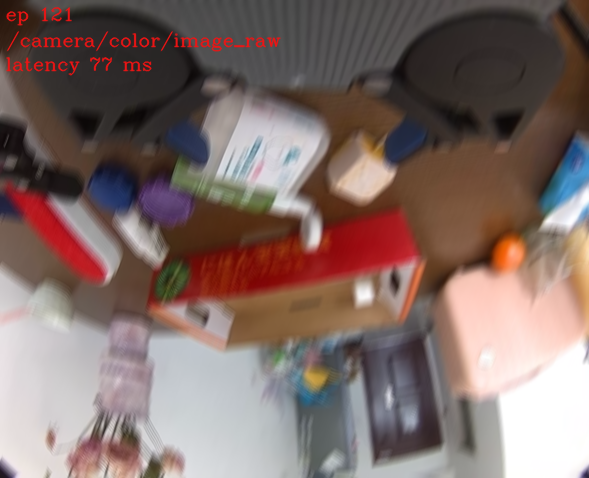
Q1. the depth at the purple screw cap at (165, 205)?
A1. 23.9 centimeters

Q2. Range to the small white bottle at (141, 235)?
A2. 26.4 centimeters

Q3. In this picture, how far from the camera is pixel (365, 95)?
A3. 18.5 centimeters

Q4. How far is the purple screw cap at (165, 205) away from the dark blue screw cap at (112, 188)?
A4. 5.7 centimeters

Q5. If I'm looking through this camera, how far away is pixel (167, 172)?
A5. 22.9 centimeters

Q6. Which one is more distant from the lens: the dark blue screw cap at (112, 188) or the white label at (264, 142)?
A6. the dark blue screw cap

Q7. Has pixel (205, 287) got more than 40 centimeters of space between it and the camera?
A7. no

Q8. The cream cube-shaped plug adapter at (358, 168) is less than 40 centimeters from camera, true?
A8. yes

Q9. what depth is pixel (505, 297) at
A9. 37.8 centimeters

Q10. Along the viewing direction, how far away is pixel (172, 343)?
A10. 100.8 centimeters

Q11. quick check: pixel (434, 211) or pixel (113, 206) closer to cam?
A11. pixel (113, 206)

